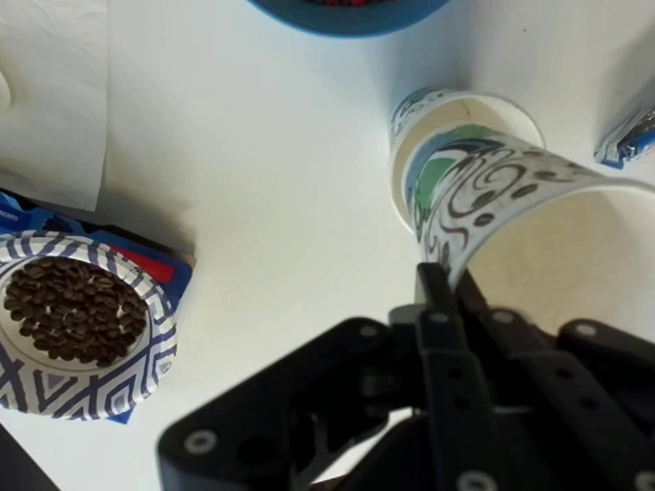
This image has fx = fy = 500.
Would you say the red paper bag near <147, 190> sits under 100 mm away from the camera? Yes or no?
I don't see the red paper bag anywhere in the frame.
